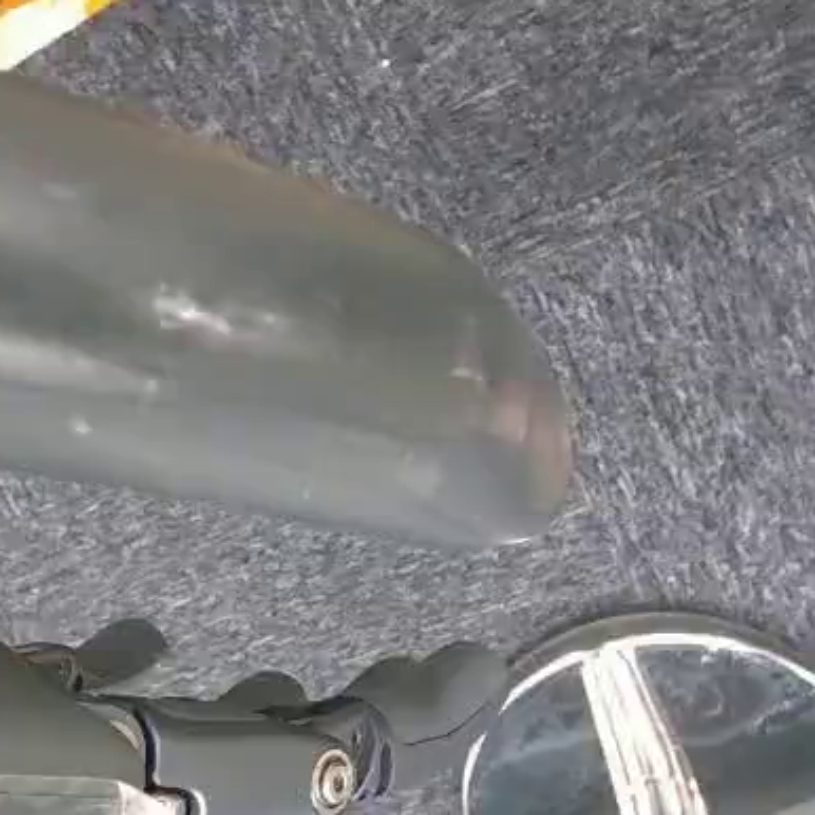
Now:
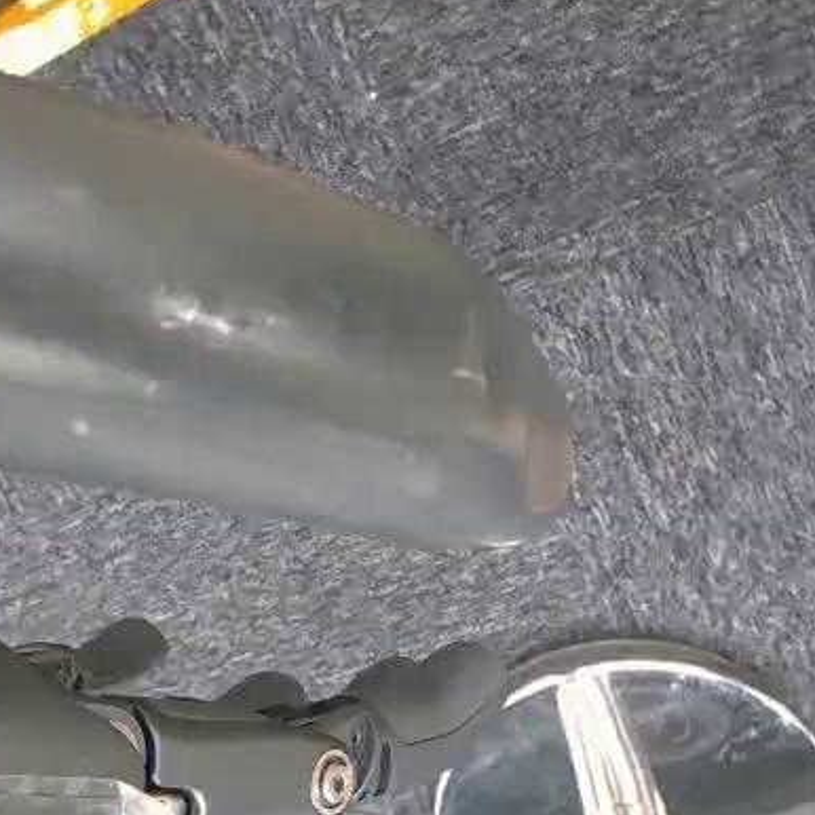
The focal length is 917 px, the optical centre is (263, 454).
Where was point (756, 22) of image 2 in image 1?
out of view
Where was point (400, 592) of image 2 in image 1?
[422, 570]
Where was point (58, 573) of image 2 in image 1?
[75, 559]
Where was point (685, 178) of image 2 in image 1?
[707, 138]
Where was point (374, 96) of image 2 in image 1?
[387, 63]
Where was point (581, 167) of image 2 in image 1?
[600, 130]
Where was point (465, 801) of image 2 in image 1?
[494, 780]
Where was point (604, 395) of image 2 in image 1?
[628, 363]
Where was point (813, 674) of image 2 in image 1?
out of view
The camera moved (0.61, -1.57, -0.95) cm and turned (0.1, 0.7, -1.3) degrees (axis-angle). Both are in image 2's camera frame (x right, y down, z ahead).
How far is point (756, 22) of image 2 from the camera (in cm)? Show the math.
Same point in image 1: out of view, so can't triangulate
Depth ≈ 57.8 cm
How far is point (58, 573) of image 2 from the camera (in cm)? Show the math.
Same point in image 1: (75, 559)
Lens distortion: small
With the camera's turn undone = (75, 559) rotated by (-0.1, -0.7, 1.3) degrees = (61, 556)
Shift in y = 556 − 573 = -17 px
Pixels from centre = 556 − 454 = 102 px
Depth = (focal length × move down − pixels from centre × move ahead) / shift = (917 × (-1.57) − 102 × (-0.95)) / (-17) = (-1439.69 − (-96.9)) / (-17) = -1342.79 / (-17) = 79.0 cm
